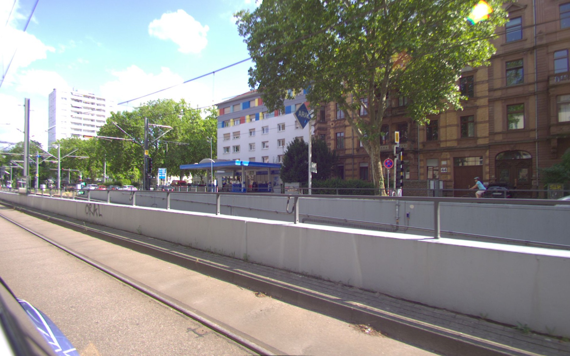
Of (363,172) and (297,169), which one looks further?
(363,172)

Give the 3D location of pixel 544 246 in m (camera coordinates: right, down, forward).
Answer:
(7.55, 1.93, 8.46)

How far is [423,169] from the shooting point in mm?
29354

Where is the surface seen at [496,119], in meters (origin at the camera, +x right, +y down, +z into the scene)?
(18.60, -4.81, 25.48)

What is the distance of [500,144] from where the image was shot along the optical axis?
25278 mm

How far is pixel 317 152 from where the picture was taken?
101 ft

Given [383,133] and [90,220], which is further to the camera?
[383,133]

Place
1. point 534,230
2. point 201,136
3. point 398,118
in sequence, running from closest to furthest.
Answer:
point 534,230 < point 398,118 < point 201,136

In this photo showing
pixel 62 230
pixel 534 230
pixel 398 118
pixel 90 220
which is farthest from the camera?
pixel 398 118

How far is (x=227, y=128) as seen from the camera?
210ft

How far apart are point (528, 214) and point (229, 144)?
191ft

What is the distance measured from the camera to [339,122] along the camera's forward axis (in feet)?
116

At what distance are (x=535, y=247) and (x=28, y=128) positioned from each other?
27282mm

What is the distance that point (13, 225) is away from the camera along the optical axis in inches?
457

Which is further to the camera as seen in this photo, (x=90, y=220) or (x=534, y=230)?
(x=90, y=220)

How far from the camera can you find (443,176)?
92.3ft

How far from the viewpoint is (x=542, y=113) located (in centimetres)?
2337

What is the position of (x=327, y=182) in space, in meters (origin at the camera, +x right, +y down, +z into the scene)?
(4.70, 0.58, 29.57)

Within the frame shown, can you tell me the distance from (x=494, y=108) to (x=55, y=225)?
31.5m

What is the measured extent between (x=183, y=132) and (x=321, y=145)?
4518 centimetres

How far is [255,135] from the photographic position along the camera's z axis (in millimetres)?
58071

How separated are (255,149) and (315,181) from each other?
96.5ft

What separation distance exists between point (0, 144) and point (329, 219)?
4961cm
